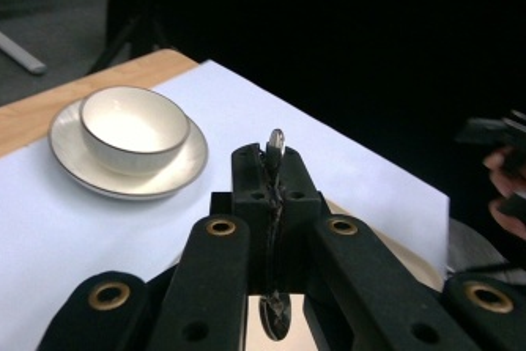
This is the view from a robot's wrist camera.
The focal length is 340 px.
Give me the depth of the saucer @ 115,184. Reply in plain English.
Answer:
In this image, the depth of the saucer @ 115,184 is roughly 36.3 centimetres.
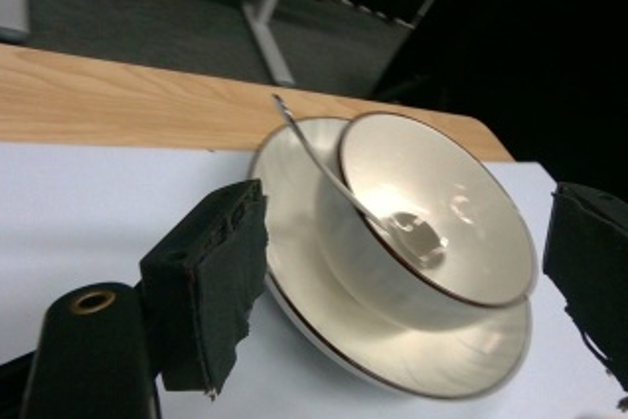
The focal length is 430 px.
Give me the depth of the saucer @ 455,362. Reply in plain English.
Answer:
In this image, the depth of the saucer @ 455,362 is roughly 21.6 centimetres.
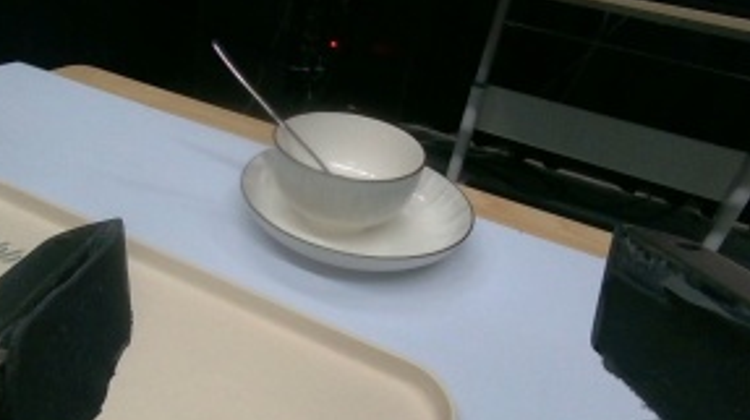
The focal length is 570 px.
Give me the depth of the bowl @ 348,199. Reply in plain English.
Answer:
In this image, the depth of the bowl @ 348,199 is roughly 37.8 centimetres.
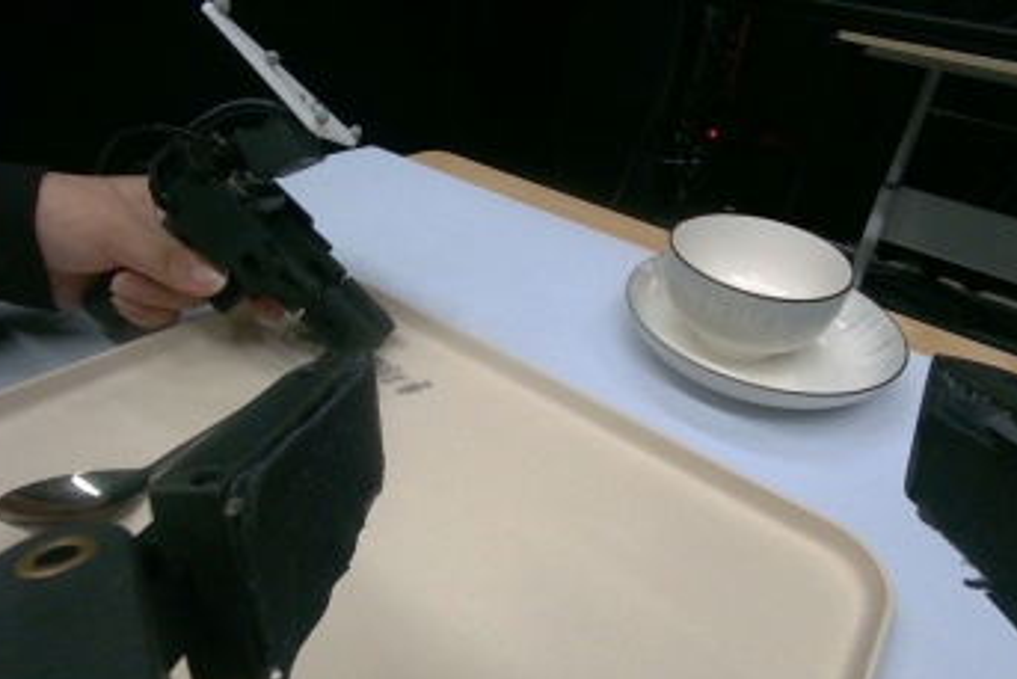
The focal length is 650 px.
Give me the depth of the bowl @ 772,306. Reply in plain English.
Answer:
In this image, the depth of the bowl @ 772,306 is roughly 34.9 centimetres.
